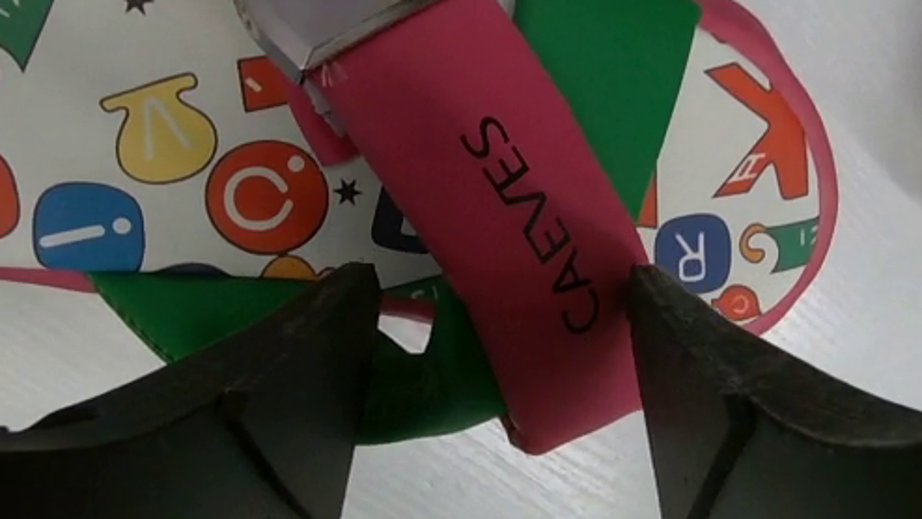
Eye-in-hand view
What is the remaining forward travel for the fingers to reach the larger-showing flip-flop at (148,75), in centimetres?
3.5
Project the fingertip-to-pink strap at (469,133) vector onto the approach axis: how long is it, in centimetres?
0.8
Operator question: is the larger-showing flip-flop at (148,75) on the right of the gripper? (Y/N)
N
For the pink strap at (469,133), what's the left/right correction for the gripper, in centimetres?
left by 0.5
